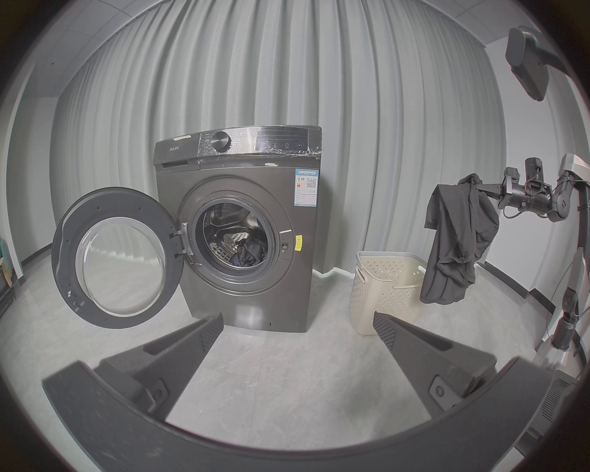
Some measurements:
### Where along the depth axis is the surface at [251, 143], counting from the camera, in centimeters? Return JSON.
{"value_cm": 40.9}

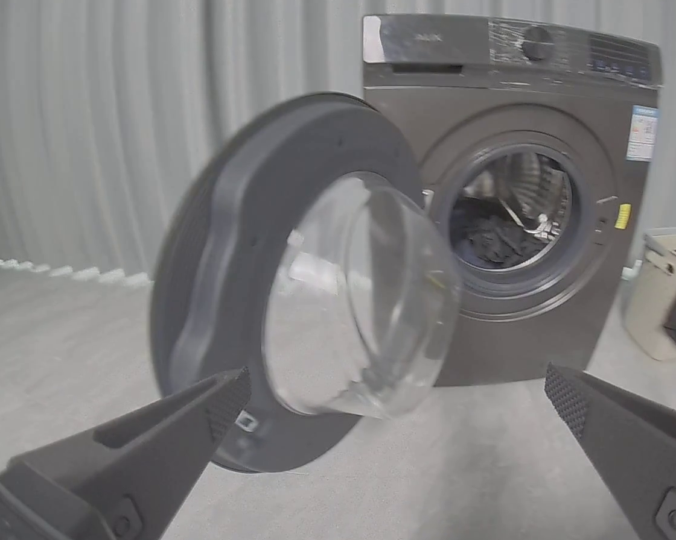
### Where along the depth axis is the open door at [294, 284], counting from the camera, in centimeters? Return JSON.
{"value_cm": 26.5}

